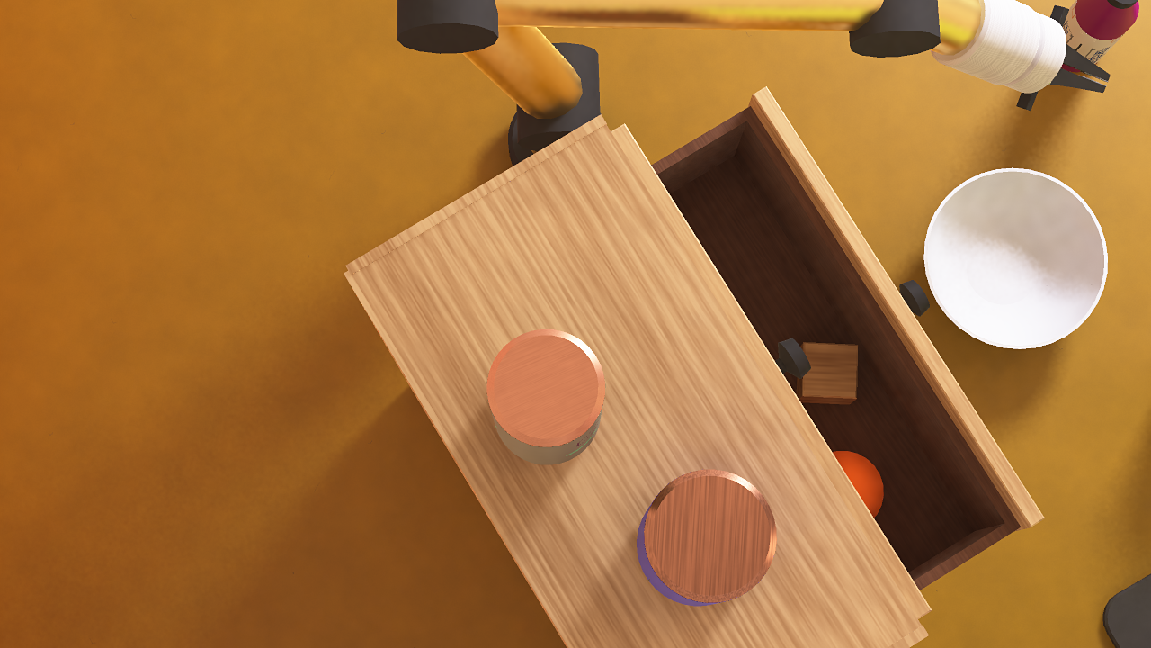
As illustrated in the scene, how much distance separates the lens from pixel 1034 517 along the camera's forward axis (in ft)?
4.417

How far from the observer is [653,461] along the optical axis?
1.202 metres

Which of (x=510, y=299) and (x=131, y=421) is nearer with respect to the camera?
(x=510, y=299)

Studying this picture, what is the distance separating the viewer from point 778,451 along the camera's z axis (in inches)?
47.39

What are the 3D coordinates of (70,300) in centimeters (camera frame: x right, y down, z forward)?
(-46.0, -2.2, 178.4)

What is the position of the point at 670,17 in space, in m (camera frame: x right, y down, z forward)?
(0.068, -0.221, 1.413)

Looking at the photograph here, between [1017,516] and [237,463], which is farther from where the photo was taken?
[237,463]

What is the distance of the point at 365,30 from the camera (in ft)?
5.995

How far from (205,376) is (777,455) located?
2.406 feet

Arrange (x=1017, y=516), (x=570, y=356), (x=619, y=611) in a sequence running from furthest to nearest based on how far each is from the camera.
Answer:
1. (x=1017, y=516)
2. (x=619, y=611)
3. (x=570, y=356)

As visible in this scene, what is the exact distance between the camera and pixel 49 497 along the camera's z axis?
175.6cm

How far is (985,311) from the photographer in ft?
5.851

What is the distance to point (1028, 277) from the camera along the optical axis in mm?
1791

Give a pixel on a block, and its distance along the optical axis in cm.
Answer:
(829, 373), 144.8 cm

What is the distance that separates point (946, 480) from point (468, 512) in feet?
1.566

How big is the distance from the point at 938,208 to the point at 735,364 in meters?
0.593

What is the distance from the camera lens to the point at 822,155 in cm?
181.2

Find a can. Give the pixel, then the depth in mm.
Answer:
[707, 538], 1085 mm

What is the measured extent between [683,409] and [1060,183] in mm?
679
